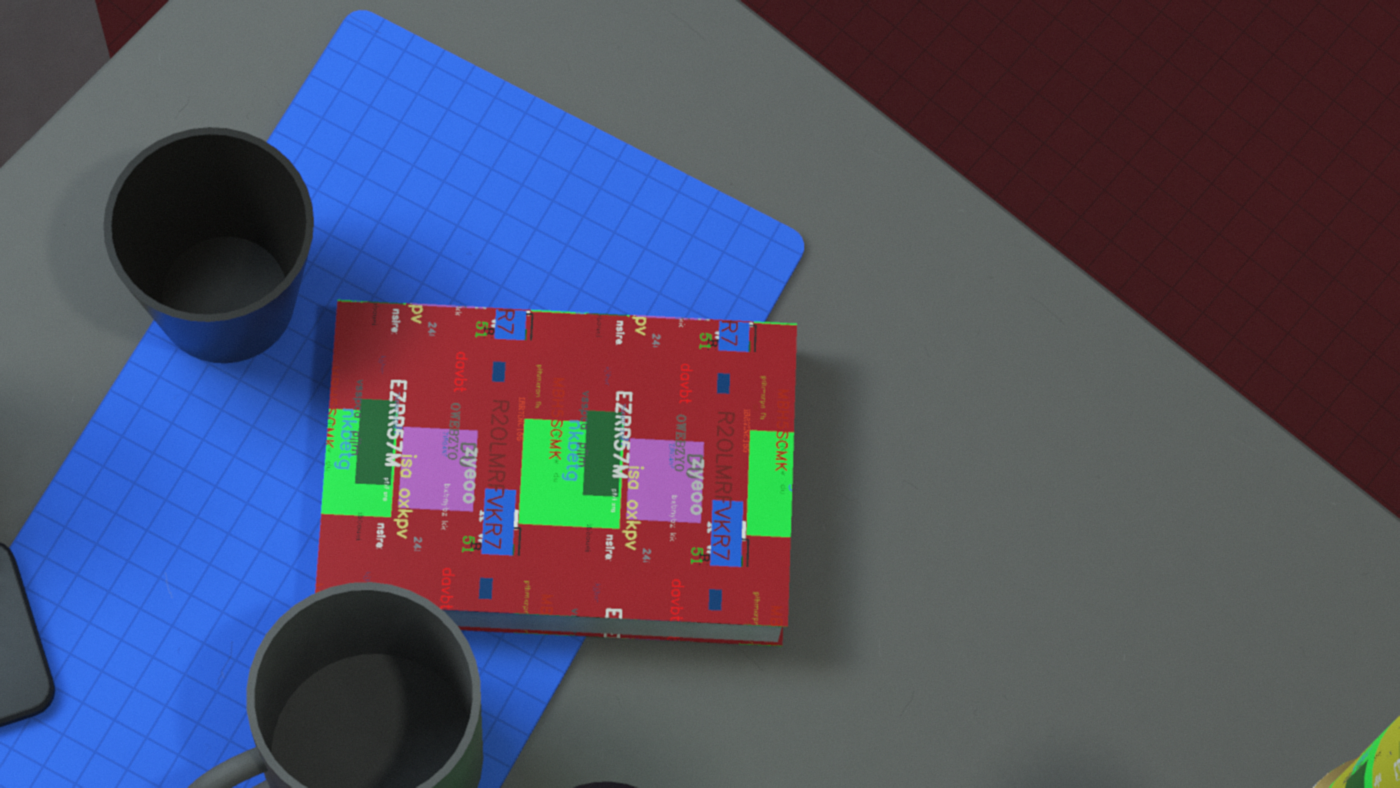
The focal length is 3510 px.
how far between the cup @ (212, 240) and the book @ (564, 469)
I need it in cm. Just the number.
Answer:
18
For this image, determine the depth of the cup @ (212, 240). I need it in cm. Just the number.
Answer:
144
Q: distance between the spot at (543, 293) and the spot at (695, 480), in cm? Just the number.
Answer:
11
